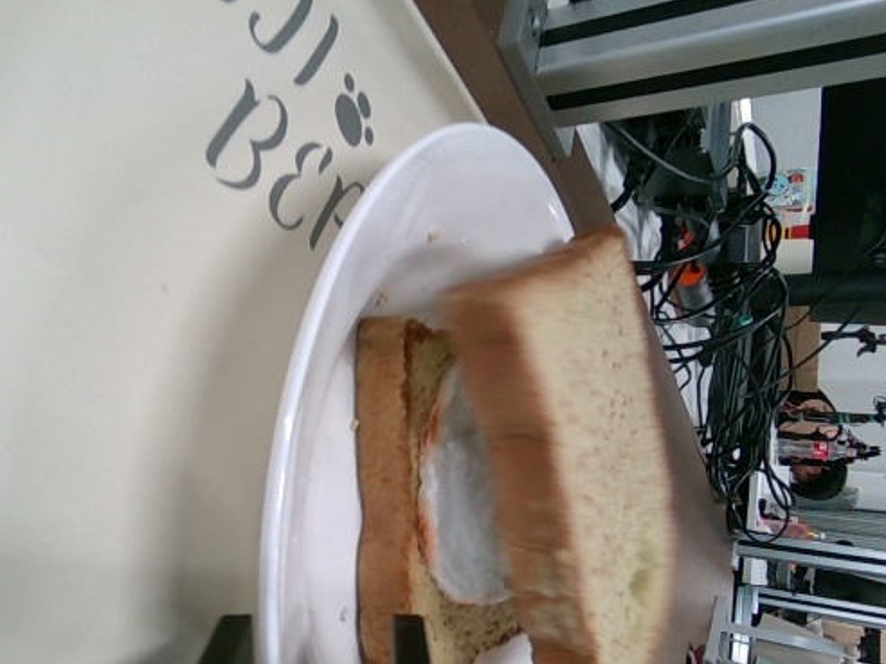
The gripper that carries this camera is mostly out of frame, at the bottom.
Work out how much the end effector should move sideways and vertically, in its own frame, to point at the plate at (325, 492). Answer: 0.1 cm to the left, then 3.2 cm up.
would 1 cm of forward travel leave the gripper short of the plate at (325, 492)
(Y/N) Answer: Y.
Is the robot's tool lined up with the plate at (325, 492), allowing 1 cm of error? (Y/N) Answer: N.
